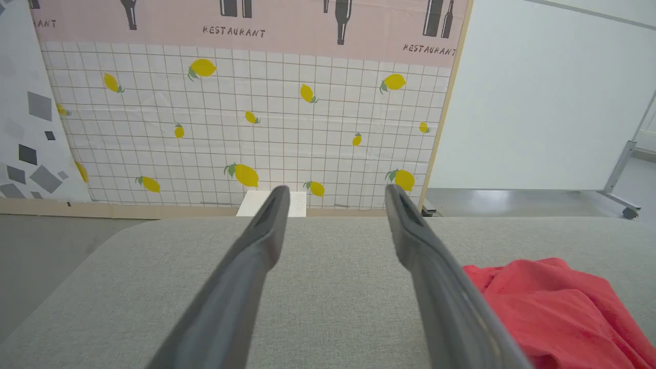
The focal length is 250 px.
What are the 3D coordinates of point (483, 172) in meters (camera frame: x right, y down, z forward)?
(0.753, -0.010, 1.186)

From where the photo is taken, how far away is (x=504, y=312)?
0.21 meters

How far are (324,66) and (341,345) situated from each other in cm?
74.3

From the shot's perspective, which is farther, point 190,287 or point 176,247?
point 176,247

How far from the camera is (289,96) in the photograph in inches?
31.95

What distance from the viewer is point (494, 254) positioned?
0.37 m

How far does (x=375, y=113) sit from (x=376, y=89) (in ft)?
0.26

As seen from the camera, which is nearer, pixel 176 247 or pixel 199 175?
pixel 176 247

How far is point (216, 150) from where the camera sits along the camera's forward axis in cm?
87.3

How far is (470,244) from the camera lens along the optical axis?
391mm

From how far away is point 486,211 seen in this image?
1.22 metres

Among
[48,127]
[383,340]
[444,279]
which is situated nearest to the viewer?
[444,279]

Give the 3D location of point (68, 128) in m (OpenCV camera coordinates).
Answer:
(-0.848, -0.152, 0.795)

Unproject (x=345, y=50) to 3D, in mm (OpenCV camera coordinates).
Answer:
(62, -382, 769)

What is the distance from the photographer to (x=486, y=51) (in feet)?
3.12

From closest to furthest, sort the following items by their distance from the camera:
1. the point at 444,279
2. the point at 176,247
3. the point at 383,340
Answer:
the point at 444,279, the point at 383,340, the point at 176,247

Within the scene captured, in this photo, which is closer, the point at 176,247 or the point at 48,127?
the point at 176,247

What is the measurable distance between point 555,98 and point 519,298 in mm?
1259

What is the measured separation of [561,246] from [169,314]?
57.8 cm

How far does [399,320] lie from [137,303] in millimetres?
290

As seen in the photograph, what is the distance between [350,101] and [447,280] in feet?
2.66

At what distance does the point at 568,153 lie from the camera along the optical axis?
1.18 meters

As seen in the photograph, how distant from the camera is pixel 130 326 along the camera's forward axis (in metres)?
0.25
